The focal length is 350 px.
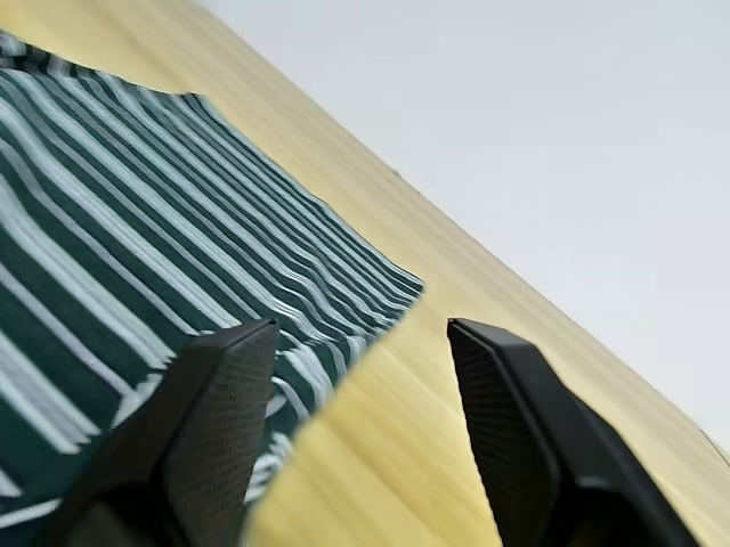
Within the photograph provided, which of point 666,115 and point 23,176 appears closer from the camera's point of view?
point 23,176

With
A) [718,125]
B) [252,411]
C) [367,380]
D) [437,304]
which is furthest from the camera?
[718,125]

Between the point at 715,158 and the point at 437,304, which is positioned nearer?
the point at 437,304

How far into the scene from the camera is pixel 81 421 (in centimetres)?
11.2

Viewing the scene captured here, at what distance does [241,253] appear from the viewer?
224 mm

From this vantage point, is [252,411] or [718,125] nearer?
[252,411]

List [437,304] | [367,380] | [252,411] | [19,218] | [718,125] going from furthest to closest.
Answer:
[718,125] → [437,304] → [367,380] → [19,218] → [252,411]

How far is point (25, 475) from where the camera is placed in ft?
0.306

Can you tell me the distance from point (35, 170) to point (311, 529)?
20.7 cm

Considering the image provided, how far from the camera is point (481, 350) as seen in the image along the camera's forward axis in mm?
75

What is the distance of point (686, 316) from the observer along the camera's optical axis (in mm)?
603

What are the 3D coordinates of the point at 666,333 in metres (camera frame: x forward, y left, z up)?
(0.621, -0.542, -0.070)

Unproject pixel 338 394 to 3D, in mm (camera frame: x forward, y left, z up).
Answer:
(184, 14, -53)

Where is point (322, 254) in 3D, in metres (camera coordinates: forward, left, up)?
(0.289, 0.036, 0.033)

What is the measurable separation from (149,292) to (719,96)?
780mm

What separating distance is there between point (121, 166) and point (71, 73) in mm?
110

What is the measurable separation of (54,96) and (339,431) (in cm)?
27.4

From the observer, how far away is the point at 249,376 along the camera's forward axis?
0.265ft

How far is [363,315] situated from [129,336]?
0.149m

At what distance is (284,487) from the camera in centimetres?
13.6

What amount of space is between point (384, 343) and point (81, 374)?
0.549 ft

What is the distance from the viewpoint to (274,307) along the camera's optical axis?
205 millimetres

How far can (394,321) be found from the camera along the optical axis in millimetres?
276
